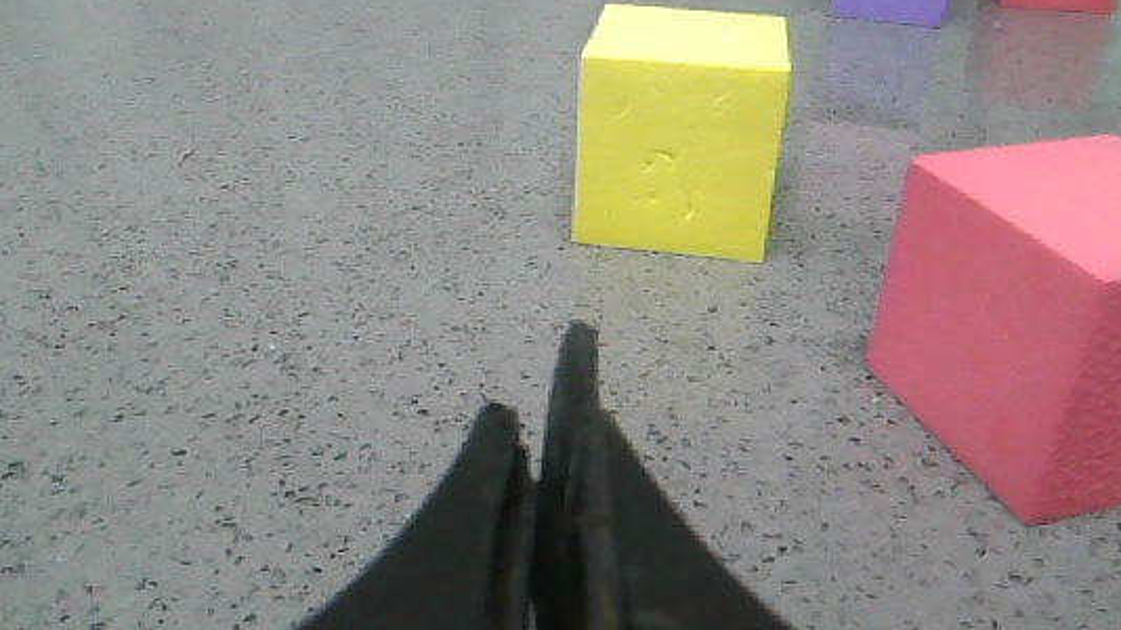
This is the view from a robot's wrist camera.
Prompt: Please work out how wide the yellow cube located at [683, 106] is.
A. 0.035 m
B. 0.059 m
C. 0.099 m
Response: B

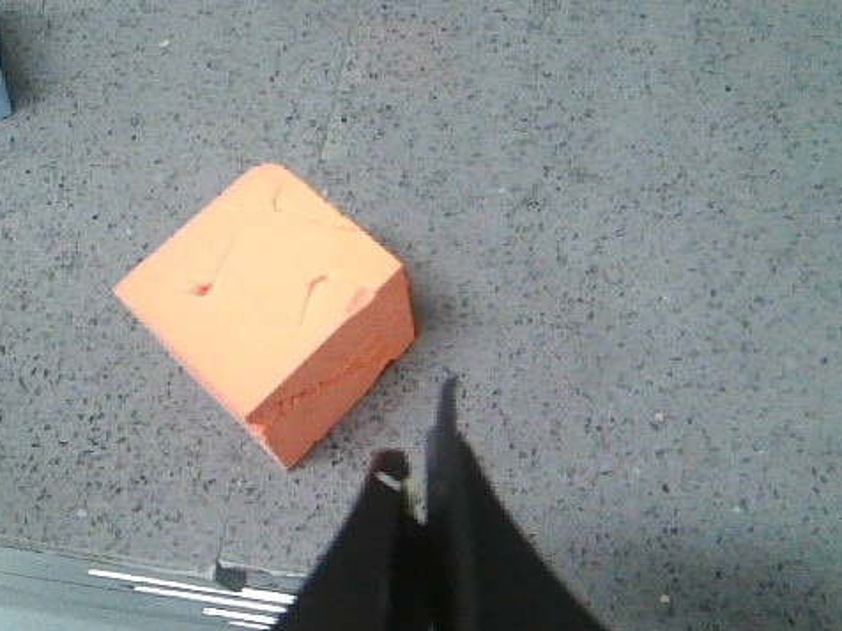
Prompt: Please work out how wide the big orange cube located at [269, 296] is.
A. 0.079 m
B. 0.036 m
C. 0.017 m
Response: A

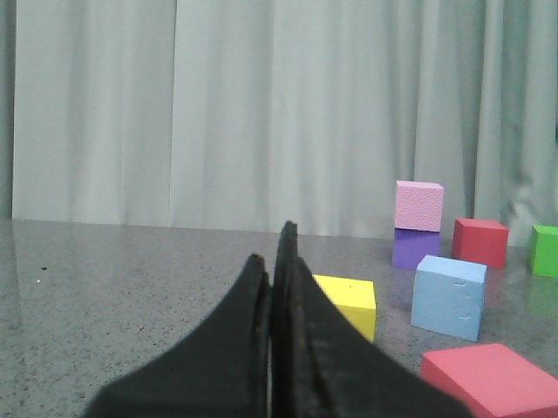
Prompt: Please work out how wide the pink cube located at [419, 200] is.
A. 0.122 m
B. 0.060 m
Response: B

